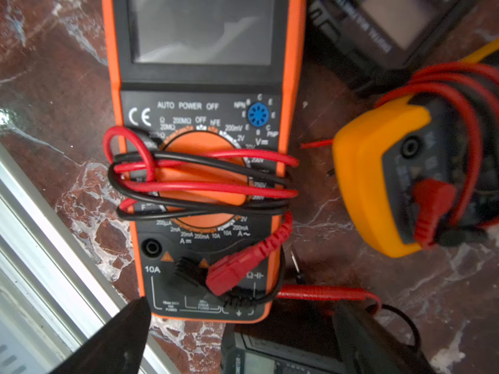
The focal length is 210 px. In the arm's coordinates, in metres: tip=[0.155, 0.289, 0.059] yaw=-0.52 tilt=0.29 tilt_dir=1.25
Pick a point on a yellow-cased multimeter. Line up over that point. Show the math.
Yellow-cased multimeter: at (379, 181)
Where the gripper would land: (243, 289)
Error right in the picture ~ 0.055 m
Error up in the picture ~ 0.055 m
Picture right, in the arm's axes = (cos(yaw), sin(yaw)) = (cos(-0.52), sin(-0.52)) = (0.868, -0.497)
Picture up, in the arm's axes = (-sin(yaw), cos(yaw)) = (0.497, 0.868)
Move = error right * picture right + error up * picture up = 0.055 * (0.868, -0.497) + 0.055 * (0.497, 0.868) = (0.075, 0.020) m
Goal = tip + move = (0.155, 0.289) + (0.075, 0.020) = (0.230, 0.309) m
Length of the move = sqrt(0.075**2 + 0.020**2) = 0.078 m
Already lined up (within 0.02 m)? 0.078 >= 0.02, so no
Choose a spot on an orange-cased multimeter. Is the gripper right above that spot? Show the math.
Orange-cased multimeter: at (202, 142)
Where the gripper would land: (243, 289)
Error right in the picture ~ -0.019 m
Error up in the picture ~ 0.069 m
Picture right, in the arm's axes = (cos(yaw), sin(yaw)) = (cos(-0.52), sin(-0.52)) = (0.868, -0.497)
Picture up, in the arm's axes = (-sin(yaw), cos(yaw)) = (0.497, 0.868)
Move = error right * picture right + error up * picture up = -0.019 * (0.868, -0.497) + 0.069 * (0.497, 0.868) = (0.018, 0.069) m
Goal = tip + move = (0.155, 0.289) + (0.018, 0.069) = (0.173, 0.358) m
Length of the move = sqrt(0.018**2 + 0.069**2) = 0.071 m
Lined up (within 0.02 m)? 0.071 >= 0.02, so no
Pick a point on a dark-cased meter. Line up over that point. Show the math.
Dark-cased meter: at (369, 32)
Where the gripper would land: (243, 289)
Error right in the picture ~ 0.054 m
Error up in the picture ~ 0.114 m
Picture right, in the arm's axes = (cos(yaw), sin(yaw)) = (cos(-0.52), sin(-0.52)) = (0.868, -0.497)
Picture up, in the arm's axes = (-sin(yaw), cos(yaw)) = (0.497, 0.868)
Move = error right * picture right + error up * picture up = 0.054 * (0.868, -0.497) + 0.114 * (0.497, 0.868) = (0.104, 0.072) m
Goal = tip + move = (0.155, 0.289) + (0.104, 0.072) = (0.259, 0.361) m
Length of the move = sqrt(0.104**2 + 0.072**2) = 0.126 m
Already lined up (within 0.02 m)? 0.126 >= 0.02, so no
